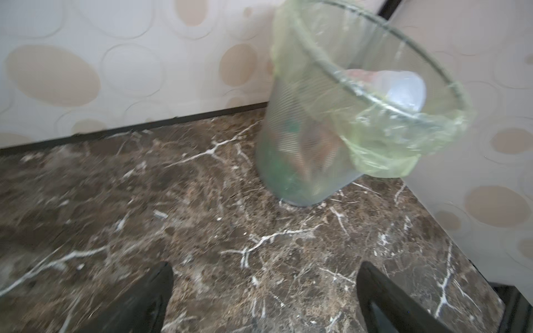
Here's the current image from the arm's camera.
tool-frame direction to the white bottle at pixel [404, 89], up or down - Up
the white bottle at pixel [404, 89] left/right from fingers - Right by 140 millimeters
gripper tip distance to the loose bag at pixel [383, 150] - 204 millimeters
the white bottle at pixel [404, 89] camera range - 183 millimeters
